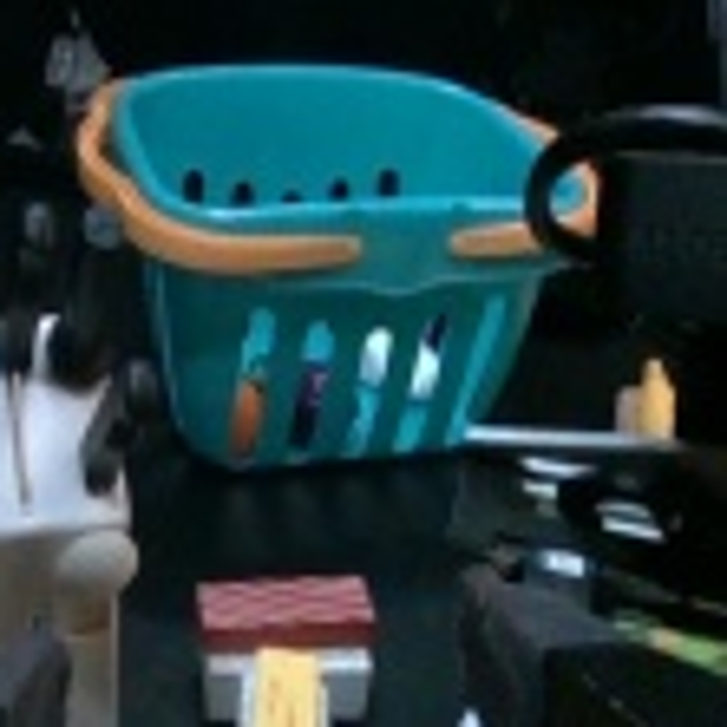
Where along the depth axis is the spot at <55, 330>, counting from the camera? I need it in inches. 13.4 in
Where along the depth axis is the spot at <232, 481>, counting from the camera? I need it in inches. 21.4 in
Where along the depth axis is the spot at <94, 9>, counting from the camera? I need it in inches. 40.1 in
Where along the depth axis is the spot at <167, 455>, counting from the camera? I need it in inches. 21.7 in
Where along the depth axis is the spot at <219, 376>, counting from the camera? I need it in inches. 20.7 in
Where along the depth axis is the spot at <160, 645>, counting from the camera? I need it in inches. 17.6 in
